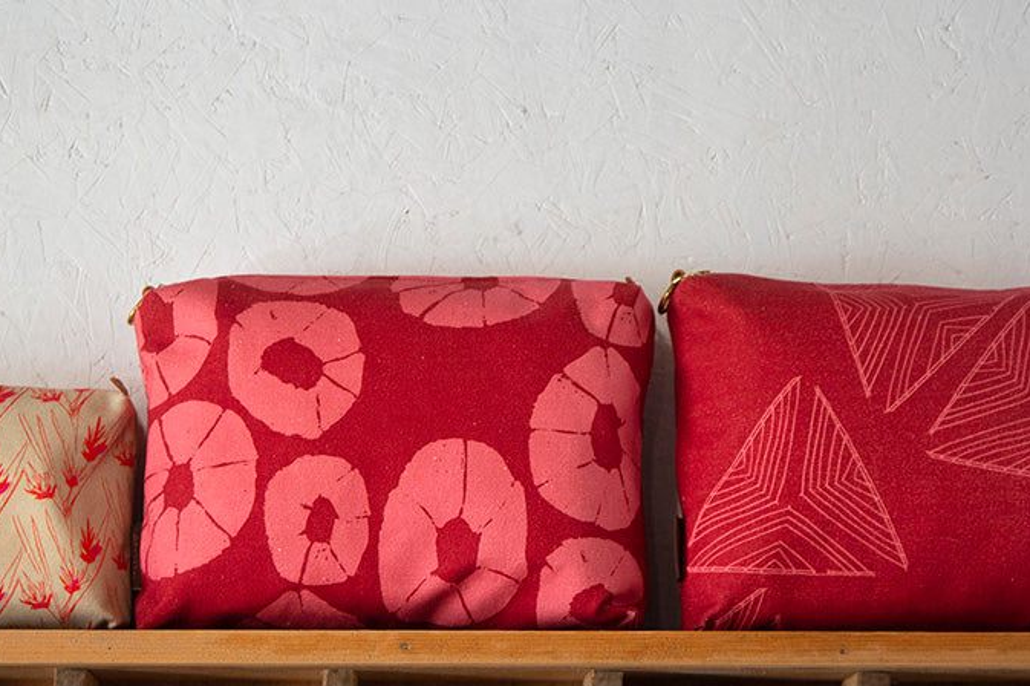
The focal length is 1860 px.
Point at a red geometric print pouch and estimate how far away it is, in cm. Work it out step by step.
Position in the image: (392, 450)
Opposite edges: (149, 450), (637, 450)
Apparent size = 637 - 149 = 488 px
Actual size ≈ 30.7 cm
Depth = focal length × actual size / apparent size = 1860 × 30.7 / 488 = 117.0 cm
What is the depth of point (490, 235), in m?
1.280
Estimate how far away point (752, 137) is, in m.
1.291
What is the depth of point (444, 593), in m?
1.165
